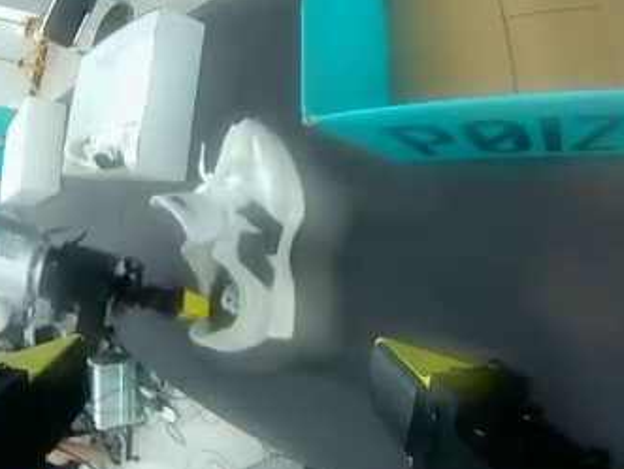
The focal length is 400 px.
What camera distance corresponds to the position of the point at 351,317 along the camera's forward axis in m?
0.441

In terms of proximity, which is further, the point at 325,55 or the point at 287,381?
the point at 287,381

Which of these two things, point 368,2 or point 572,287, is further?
point 368,2

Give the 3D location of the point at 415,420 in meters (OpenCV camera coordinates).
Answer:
(0.026, 0.045, 0.087)

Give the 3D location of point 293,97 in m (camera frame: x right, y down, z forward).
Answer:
(-0.021, -0.179, 0.498)

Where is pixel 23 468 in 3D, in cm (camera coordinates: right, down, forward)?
(-6.5, 6.0, 6.5)

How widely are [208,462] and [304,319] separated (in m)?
1.717

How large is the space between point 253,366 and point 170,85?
453 mm

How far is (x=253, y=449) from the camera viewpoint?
1565 millimetres

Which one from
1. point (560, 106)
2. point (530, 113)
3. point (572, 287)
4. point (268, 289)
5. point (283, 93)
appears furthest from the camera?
point (283, 93)

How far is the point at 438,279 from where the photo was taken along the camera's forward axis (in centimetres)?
38.3

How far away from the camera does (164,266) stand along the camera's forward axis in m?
0.665

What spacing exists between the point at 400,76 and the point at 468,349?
288mm

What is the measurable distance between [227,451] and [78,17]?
2115 millimetres

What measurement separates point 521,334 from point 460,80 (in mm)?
249

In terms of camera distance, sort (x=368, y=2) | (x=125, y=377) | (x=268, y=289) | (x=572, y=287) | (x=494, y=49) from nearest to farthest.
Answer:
(x=572, y=287)
(x=494, y=49)
(x=368, y=2)
(x=268, y=289)
(x=125, y=377)

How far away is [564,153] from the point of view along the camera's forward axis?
0.966 ft

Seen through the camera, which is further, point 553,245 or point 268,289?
point 268,289

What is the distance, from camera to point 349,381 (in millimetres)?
438

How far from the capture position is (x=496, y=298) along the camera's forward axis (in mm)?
346

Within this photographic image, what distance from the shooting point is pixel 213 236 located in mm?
414

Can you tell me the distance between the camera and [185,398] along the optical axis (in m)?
1.851

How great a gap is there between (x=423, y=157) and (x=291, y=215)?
175 mm
